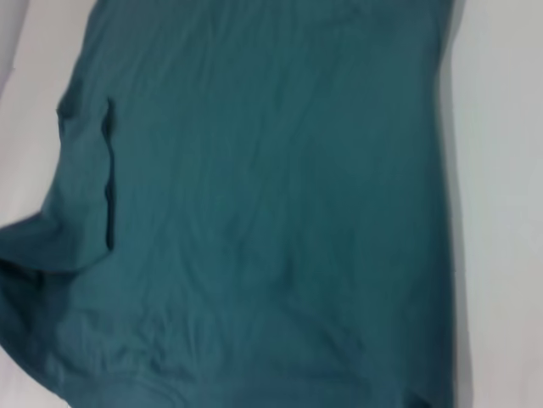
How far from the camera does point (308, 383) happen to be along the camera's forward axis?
0.291 m

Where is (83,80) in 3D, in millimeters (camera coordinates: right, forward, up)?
(-235, 633, 154)

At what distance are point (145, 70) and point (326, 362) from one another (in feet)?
1.205

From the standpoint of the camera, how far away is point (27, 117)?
0.748m

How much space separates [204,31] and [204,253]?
0.213 metres

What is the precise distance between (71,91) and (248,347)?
45.1 cm

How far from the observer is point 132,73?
0.547m

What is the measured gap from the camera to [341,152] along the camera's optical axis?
12.45 inches

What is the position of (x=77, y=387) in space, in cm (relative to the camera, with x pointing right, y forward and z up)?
(-17.3, 45.3, -15.8)

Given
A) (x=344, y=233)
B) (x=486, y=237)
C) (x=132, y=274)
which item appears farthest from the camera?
(x=132, y=274)

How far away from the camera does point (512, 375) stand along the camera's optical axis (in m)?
0.222

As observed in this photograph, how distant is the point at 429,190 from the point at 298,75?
0.143m

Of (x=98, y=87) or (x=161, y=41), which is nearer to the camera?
(x=161, y=41)

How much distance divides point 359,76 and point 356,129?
0.036 meters

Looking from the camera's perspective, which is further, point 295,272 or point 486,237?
point 295,272

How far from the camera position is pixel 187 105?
17.95 inches

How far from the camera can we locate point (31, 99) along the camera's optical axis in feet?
2.486

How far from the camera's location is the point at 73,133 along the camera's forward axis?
599 mm

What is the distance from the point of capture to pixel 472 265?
0.807 ft

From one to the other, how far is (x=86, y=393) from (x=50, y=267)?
0.502ft

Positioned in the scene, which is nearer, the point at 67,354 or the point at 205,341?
the point at 205,341

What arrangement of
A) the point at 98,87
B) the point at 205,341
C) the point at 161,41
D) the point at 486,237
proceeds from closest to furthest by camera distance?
the point at 486,237
the point at 205,341
the point at 161,41
the point at 98,87

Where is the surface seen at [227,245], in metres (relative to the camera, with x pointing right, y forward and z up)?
(-0.035, 0.366, -0.028)
